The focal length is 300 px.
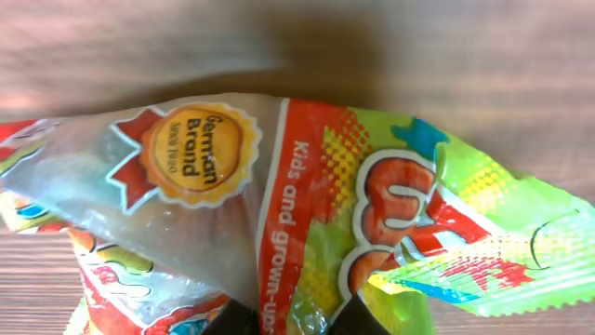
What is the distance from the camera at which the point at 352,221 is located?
66 millimetres

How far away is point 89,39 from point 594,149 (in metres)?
0.156

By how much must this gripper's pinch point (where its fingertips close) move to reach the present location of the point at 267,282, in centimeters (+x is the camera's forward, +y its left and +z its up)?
(-3.3, 0.6, 1.1)

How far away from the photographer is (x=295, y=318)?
61 mm

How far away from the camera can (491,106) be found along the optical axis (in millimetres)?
89

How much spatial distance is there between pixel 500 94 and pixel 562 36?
19mm

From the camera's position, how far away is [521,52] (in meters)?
0.082

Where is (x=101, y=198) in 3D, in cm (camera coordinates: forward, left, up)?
(7.0, 4.5, -0.8)

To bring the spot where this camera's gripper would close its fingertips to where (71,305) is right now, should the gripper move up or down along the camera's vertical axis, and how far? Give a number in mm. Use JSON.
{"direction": "down", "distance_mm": 29}

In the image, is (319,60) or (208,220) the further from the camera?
(319,60)

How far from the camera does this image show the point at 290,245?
0.064 m

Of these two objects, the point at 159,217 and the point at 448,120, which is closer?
the point at 159,217

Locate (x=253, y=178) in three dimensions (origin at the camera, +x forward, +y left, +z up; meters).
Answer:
(0.067, 0.009, -0.003)

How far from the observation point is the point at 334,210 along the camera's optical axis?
66mm

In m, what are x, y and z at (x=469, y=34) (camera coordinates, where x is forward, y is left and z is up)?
(0.081, -0.047, 0.036)

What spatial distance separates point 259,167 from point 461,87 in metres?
0.064

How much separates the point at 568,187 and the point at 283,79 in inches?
3.91

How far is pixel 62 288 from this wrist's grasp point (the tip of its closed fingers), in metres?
0.112

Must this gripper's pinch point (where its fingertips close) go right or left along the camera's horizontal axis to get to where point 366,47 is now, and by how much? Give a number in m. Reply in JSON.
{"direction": "right", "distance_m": 0.020}

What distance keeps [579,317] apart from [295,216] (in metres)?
0.138

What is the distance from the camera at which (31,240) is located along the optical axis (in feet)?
0.400

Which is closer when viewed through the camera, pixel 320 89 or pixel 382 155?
pixel 382 155

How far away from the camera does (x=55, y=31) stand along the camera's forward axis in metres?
0.087

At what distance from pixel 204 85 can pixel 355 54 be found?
46 mm

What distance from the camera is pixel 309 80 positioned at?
0.293ft
